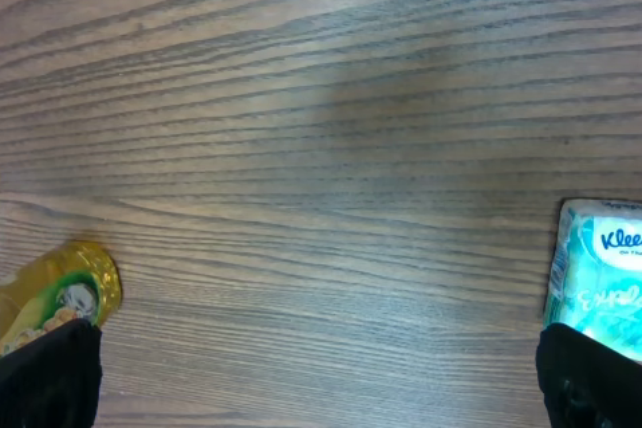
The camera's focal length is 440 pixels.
If you rotated the image a full 360 degrees, which side of the bottle located at <47, 297> would the Kleenex pack located at <622, 273> be on, right or left?

Right.

If the bottle located at <47, 297> started tipping sideways toward the Kleenex pack located at <622, 273>, which side of the bottle located at <47, 297>, left or right as the camera sees it, would need a brace?

Right.

